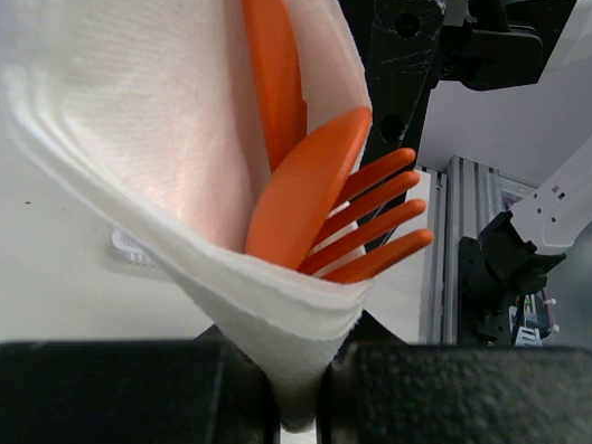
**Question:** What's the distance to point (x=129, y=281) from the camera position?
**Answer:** Point (x=129, y=281) sits about 536mm away.

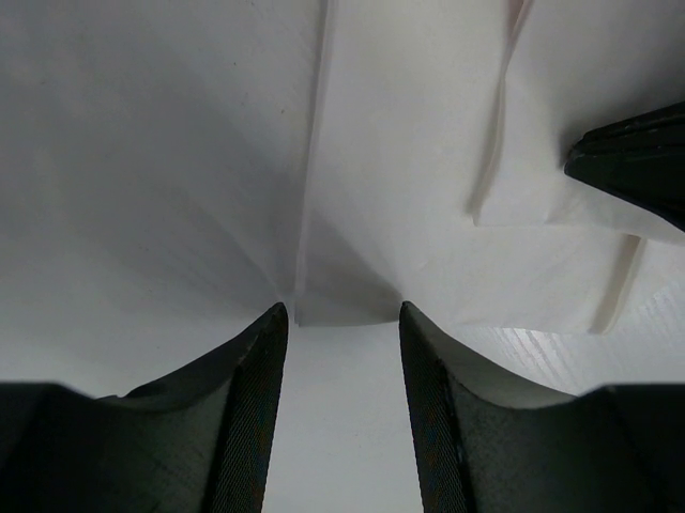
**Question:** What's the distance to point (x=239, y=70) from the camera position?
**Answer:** Point (x=239, y=70) sits about 112mm away.

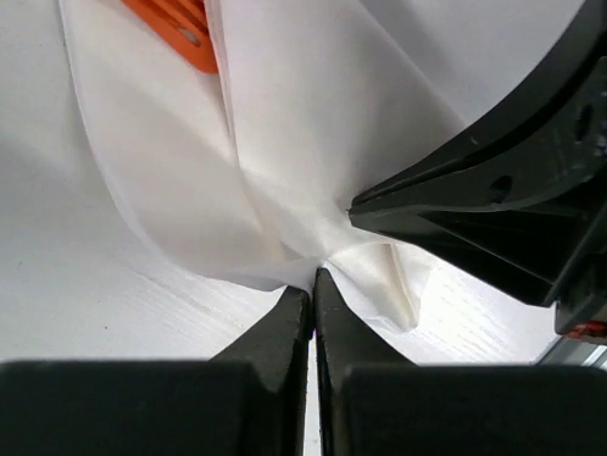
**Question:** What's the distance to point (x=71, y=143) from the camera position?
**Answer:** Point (x=71, y=143) sits about 160mm away.

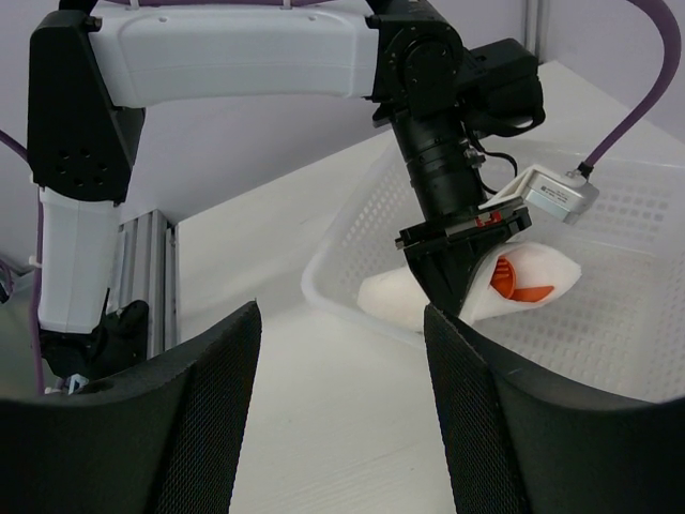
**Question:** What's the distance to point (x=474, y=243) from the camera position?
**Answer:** Point (x=474, y=243) sits about 342mm away.

